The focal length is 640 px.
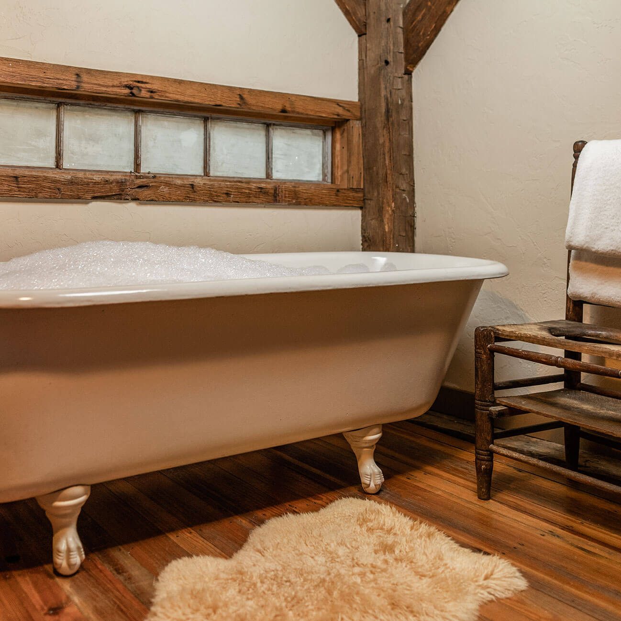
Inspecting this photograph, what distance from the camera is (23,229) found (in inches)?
84.7

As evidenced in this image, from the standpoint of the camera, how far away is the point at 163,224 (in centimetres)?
241

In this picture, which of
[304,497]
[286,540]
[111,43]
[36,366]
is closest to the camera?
[36,366]

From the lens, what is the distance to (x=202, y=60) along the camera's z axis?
8.09 feet

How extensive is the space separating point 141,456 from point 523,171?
169cm

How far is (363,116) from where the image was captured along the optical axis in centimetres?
287

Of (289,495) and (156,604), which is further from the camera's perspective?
(289,495)

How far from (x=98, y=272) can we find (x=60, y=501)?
540mm

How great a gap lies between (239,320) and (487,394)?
2.58 feet

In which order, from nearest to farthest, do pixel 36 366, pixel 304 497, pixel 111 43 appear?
pixel 36 366
pixel 304 497
pixel 111 43

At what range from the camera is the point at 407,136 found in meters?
2.84

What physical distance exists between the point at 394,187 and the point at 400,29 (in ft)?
2.26

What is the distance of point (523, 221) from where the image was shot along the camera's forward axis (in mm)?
2365

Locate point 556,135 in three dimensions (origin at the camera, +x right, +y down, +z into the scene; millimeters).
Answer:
(854, -610, 2230)

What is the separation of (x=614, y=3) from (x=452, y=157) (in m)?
0.81

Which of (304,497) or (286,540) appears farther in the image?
(304,497)

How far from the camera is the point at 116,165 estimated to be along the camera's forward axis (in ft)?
7.90

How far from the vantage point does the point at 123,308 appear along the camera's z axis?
1.33 m

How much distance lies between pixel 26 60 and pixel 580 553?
2197 millimetres

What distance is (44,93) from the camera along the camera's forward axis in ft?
7.24

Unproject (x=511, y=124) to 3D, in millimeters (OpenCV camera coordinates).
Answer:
(750, -693, 2393)

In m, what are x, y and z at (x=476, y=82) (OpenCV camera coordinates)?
(0.66, -0.90, 2.54)

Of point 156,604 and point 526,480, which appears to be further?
point 526,480
